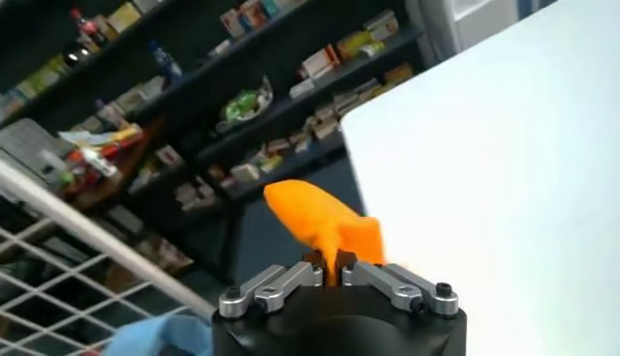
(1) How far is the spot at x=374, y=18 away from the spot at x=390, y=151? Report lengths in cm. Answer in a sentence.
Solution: The estimated distance from the spot at x=390, y=151 to the spot at x=374, y=18 is 141 centimetres.
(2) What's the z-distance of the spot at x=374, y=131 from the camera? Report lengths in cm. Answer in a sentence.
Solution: From the lens, the spot at x=374, y=131 is about 54 centimetres away.
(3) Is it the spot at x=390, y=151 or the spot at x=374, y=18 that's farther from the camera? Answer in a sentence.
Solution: Seen from the camera, of the spot at x=390, y=151 and the spot at x=374, y=18 the further one is the spot at x=374, y=18.
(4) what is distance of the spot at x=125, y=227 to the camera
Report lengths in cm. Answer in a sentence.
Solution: The camera is separated from the spot at x=125, y=227 by 217 centimetres.
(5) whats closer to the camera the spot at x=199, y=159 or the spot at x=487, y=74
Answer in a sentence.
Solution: Looking at the spot at x=199, y=159 and the spot at x=487, y=74, the camera sits closer to the spot at x=487, y=74.
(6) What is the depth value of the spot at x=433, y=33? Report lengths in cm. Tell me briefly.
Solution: The spot at x=433, y=33 is at a depth of 162 centimetres.
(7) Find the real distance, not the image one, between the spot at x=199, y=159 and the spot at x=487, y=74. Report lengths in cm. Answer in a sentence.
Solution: distance from the spot at x=199, y=159 to the spot at x=487, y=74 is roughly 155 centimetres
